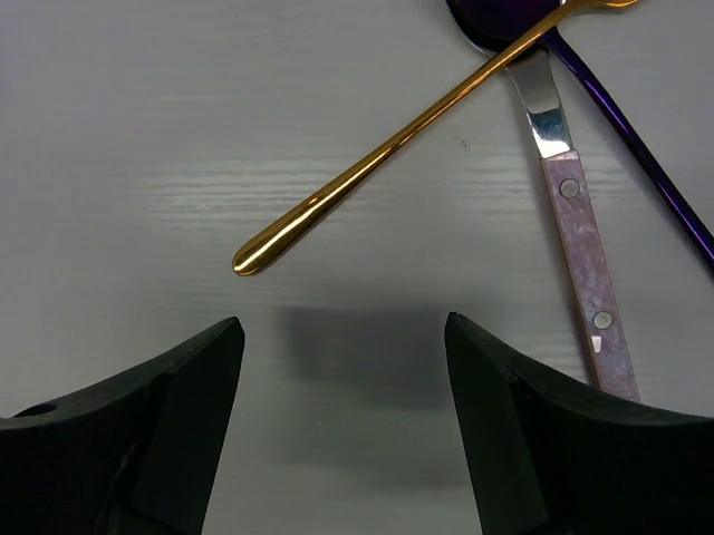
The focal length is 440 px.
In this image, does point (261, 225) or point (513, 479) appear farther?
point (261, 225)

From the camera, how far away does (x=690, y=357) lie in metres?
0.155

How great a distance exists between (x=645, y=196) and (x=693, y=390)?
0.072m

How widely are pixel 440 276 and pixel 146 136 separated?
127 millimetres

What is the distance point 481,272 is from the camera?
0.162m

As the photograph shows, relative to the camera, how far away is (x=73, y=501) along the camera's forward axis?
0.208 ft

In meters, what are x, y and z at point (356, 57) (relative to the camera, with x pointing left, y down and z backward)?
(0.001, -0.077, -0.159)

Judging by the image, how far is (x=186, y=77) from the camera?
0.168 m

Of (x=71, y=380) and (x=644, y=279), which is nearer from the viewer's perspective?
(x=644, y=279)

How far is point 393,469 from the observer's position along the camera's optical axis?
175 mm

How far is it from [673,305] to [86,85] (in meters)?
0.237

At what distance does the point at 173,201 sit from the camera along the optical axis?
17.5 centimetres

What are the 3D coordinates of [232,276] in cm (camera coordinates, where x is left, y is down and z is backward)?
(5.0, 0.2, -17.5)

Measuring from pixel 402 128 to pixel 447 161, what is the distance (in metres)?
0.020

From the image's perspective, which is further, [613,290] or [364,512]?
[364,512]

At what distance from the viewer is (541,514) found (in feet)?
0.243

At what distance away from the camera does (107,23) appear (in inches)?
6.70

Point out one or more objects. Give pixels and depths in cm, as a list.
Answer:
- purple spoon [658, 190]: 14.8 cm
- white table [167, 112]: 17.1 cm
- mauve-handled knife [580, 245]: 15.2 cm
